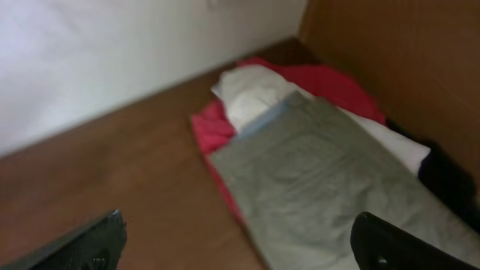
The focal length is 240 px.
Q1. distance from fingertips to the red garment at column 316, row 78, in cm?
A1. 41.8 cm

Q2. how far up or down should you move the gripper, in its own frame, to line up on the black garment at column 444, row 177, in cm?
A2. 14.7 cm down

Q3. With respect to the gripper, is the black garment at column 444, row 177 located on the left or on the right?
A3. Right

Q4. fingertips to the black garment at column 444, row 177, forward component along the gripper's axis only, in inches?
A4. 9.7 in

